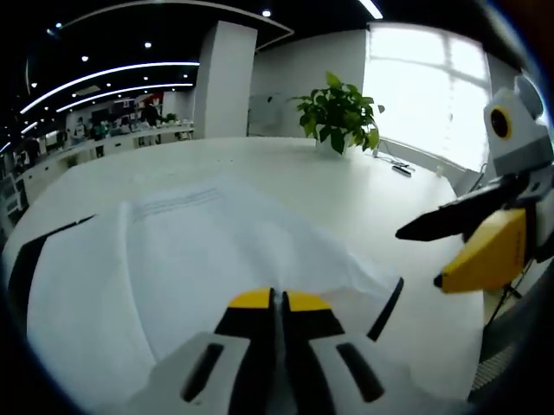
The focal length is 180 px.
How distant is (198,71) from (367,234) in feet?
11.206

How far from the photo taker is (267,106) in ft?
9.742

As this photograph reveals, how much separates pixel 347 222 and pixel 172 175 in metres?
0.354

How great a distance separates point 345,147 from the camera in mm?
692

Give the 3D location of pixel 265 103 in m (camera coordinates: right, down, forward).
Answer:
(-0.250, -1.930, 2.990)

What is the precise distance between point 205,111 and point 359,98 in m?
2.339

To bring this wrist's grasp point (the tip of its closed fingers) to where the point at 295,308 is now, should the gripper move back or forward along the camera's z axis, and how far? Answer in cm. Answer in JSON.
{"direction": "back", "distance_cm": 3.4}

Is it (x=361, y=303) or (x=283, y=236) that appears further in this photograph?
(x=283, y=236)

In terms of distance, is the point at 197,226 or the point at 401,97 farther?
the point at 401,97

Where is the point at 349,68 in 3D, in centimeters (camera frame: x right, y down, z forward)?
(100.5, -197.7, 189.6)

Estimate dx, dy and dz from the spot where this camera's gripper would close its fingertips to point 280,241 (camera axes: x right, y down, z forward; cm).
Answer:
(-0.1, -2.5, 5.8)

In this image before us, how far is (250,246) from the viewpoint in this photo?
163 mm

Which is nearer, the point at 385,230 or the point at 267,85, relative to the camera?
the point at 385,230

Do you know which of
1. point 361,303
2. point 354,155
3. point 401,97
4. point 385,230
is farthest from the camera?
point 401,97

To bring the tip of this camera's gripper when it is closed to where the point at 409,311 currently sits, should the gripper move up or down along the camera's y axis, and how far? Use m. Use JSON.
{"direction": "down", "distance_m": 0.033}

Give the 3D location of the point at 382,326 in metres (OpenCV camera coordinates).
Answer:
(0.079, 0.091, 0.100)

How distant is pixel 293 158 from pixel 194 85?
22.560 ft

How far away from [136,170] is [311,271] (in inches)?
19.01

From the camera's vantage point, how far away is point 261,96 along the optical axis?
9.858 ft

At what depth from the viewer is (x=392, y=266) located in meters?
0.162

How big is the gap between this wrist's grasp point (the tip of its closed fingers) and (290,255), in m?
0.044

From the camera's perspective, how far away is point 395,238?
0.695ft

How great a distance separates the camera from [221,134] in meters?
2.573

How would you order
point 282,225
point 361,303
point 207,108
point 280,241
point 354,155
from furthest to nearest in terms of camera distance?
point 207,108
point 354,155
point 282,225
point 280,241
point 361,303

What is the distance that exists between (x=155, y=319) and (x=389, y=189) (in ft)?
1.667

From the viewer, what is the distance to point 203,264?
133mm

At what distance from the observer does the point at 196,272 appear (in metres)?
0.125
